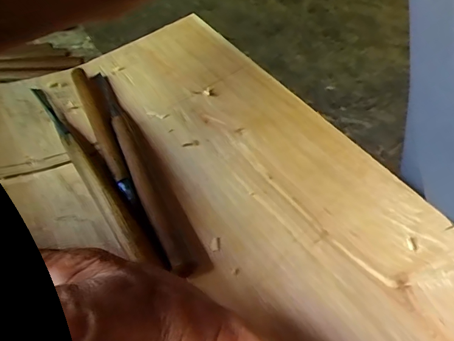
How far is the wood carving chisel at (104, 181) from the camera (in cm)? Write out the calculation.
Endpoints: (42, 91), (148, 260)
True size ≈ 15.8 cm
Apparent size = √((148 − 42)² + (260 − 91)²) = 199 px
Focal length ≈ 430 px
Distance from the camera = focal length × true size ÷ apparent size = 430 × 15.8 ÷ 199 = 34.1 cm
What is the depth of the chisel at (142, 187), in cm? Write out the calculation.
Endpoints: (94, 75), (188, 276)
True size ≈ 18.2 cm
Apparent size = √((188 − 94)² + (276 − 75)²) = 222 px
Distance from the camera = focal length × true size ÷ apparent size = 430 × 18.2 ÷ 222 = 35.3 cm
